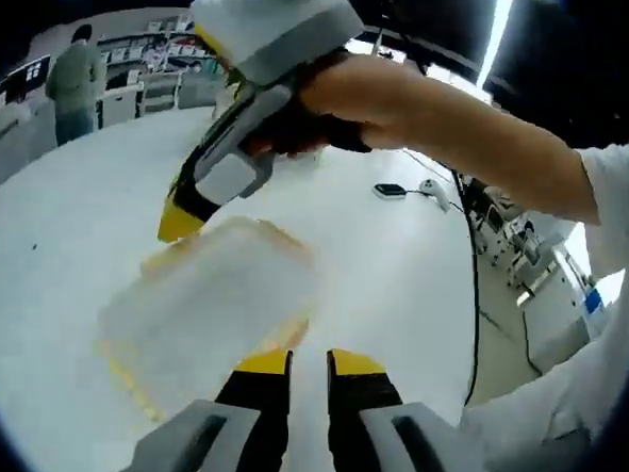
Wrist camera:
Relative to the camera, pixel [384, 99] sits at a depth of 3.2 inches.
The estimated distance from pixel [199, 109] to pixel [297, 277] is 37.8 inches.
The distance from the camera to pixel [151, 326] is 6.5 inches.
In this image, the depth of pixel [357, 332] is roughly 9.1 inches.
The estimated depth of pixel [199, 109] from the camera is 31.6 inches.
